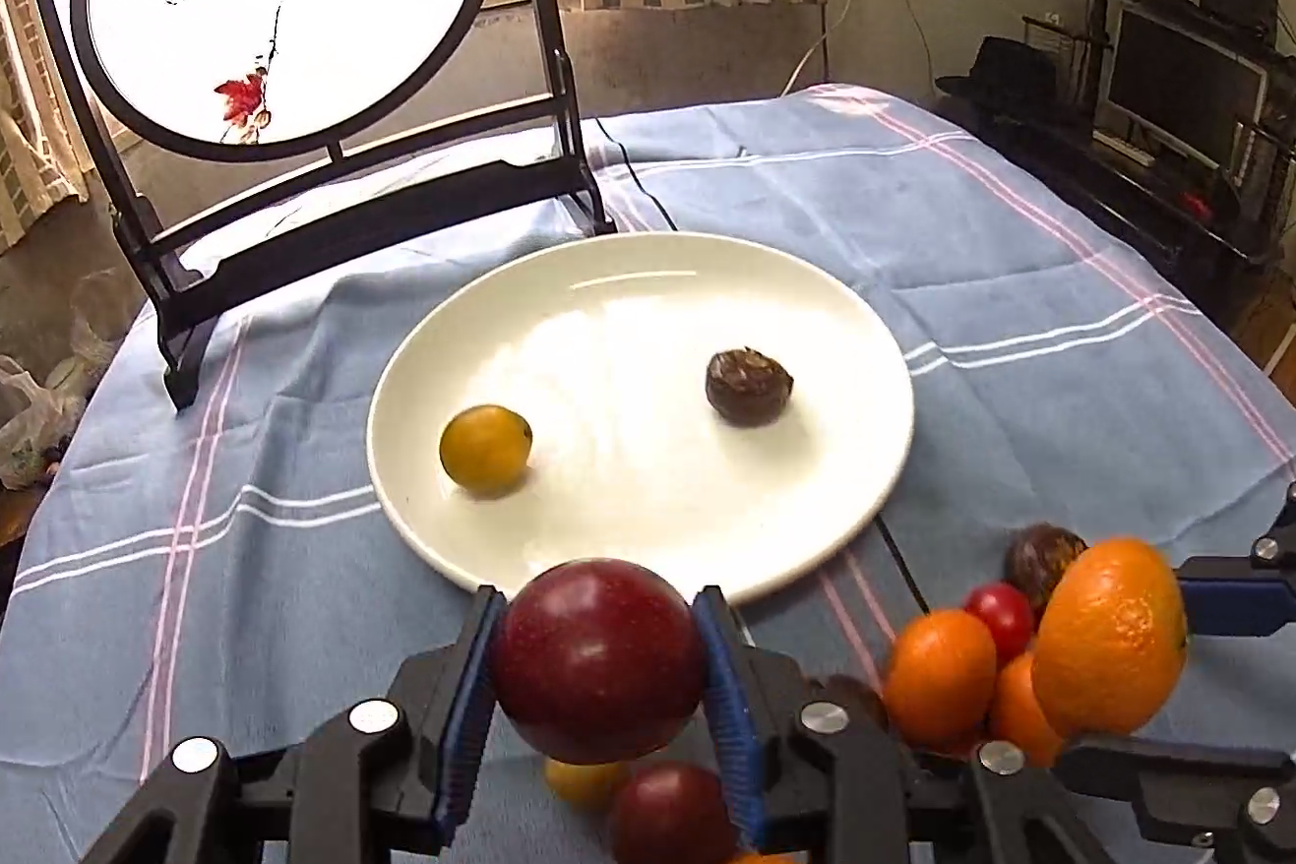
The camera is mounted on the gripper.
Someone says the dark wrinkled fruit at (744,387) is nearer to the camera than the smooth dark-red round fruit at (596,657). Are they right?

no

Hit the black stand at (187,302) from its left side, as seen in the image: would it move toward the picture's middle?

yes

